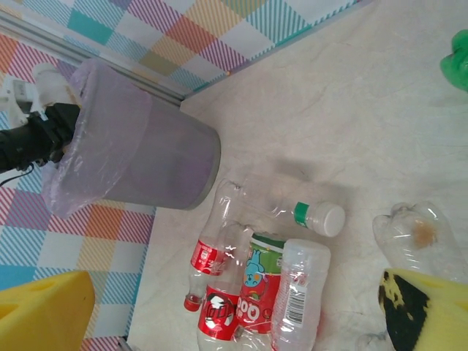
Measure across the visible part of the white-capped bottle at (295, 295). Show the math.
Real span ≈ 4.8 cm
Edges: (278, 293), (320, 300)
Span in the image = √((320 - 278)² + (300 - 293)²) = 43 px
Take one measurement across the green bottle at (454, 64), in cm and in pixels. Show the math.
Real span ≈ 4.3 cm
Edges: (454, 36), (454, 85)
Span in the image = 85 - 36 = 49 px
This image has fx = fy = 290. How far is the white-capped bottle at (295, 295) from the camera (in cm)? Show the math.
Distance = focal length × real span / span in the image = 290 × 4.8 / 43 = 32.4 cm
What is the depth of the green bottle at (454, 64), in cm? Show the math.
Distance = focal length × real span / span in the image = 290 × 4.3 / 49 = 25.4 cm
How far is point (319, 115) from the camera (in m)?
0.438
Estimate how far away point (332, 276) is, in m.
0.355
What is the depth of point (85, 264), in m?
0.759
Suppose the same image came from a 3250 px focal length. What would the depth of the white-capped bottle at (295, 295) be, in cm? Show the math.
Distance = focal length × real span / span in the image = 3250 × 4.8 / 43 = 362.8 cm
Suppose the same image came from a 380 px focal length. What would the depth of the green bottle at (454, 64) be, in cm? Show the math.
Distance = focal length × real span / span in the image = 380 × 4.3 / 49 = 33.3 cm
